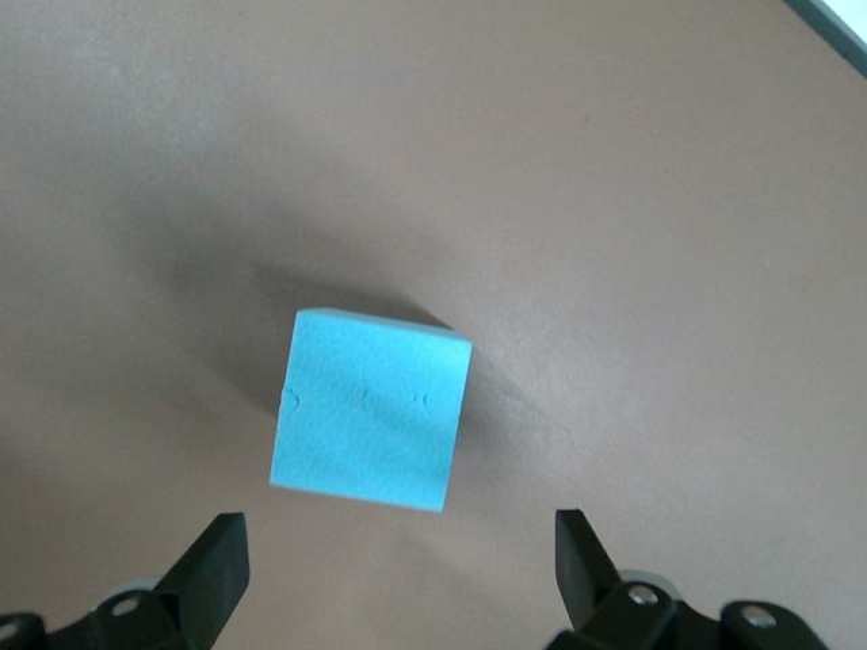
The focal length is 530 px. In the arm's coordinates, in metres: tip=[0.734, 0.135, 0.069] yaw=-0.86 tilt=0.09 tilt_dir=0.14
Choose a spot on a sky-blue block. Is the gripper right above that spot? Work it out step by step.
Sky-blue block: at (371, 398)
Going straight down, the gripper lands at: (402, 504)
Offset right in the picture ≈ -0.009 m
Offset up in the picture ≈ 0.035 m
Picture right, in the arm's axes = (cos(yaw), sin(yaw)) = (cos(-0.86), sin(-0.86)) = (0.652, -0.758)
Picture up, in the arm's axes = (-sin(yaw), cos(yaw)) = (0.758, 0.652)
Move = offset right × picture right + offset up × picture up = -0.009 × (0.652, -0.758) + 0.035 × (0.758, 0.652) = (0.021, 0.030) m
Target = tip + move = (0.734, 0.135) + (0.021, 0.030) = (0.755, 0.165) m
Distance to move = √(0.021² + 0.030²) = 0.037 m
Lined up (within 0.02 m)? 0.037 ≥ 0.02, so no
